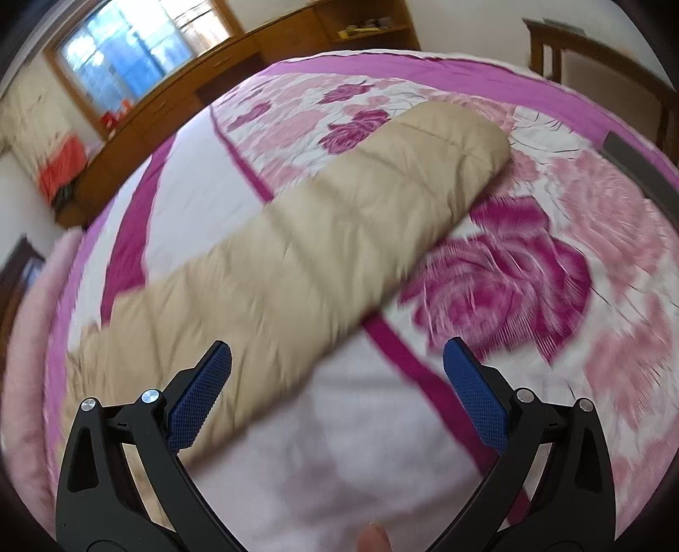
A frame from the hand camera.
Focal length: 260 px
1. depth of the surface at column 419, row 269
15.2 centimetres.
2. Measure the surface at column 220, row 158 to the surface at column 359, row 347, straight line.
40.3 centimetres.
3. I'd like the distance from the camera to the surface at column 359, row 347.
14.3 centimetres.
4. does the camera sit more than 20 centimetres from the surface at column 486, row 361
No.
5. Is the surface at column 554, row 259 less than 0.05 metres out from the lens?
No.
